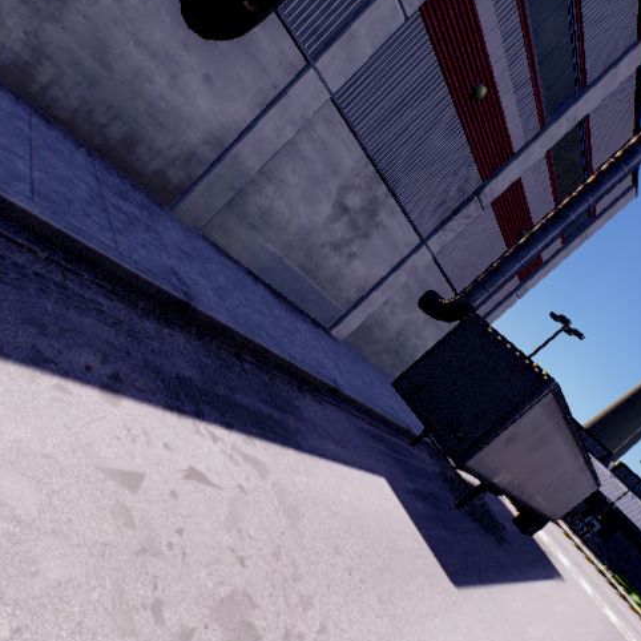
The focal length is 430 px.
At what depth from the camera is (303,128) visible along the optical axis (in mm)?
10853

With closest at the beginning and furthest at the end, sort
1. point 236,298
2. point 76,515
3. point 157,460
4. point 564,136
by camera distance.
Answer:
point 76,515, point 157,460, point 236,298, point 564,136

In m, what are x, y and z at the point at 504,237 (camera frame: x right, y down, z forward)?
(7.93, -3.63, 18.47)

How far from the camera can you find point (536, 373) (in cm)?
968

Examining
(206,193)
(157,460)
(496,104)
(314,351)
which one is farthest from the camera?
(496,104)

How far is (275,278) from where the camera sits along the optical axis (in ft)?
45.0

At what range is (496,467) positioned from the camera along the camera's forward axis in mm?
11207

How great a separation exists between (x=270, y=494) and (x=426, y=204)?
12.2 m

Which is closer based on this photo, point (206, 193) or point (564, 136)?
point (206, 193)

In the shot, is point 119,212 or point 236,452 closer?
point 236,452

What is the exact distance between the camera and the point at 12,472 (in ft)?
9.18

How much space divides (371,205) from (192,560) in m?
12.0

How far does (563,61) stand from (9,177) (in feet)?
53.2

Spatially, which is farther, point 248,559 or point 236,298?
point 236,298

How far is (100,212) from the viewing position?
6.63 m

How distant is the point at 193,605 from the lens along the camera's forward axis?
3205 millimetres

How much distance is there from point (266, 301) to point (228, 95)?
514 cm

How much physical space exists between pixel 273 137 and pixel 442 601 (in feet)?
33.1

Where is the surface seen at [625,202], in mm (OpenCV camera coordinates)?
(15065, -5875, 21245)

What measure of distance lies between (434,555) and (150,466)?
6.39 metres

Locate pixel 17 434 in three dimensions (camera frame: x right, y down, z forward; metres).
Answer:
(-2.17, 0.81, 3.03)

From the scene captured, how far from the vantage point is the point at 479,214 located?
16.7m

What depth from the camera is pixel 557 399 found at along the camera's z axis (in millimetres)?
10071
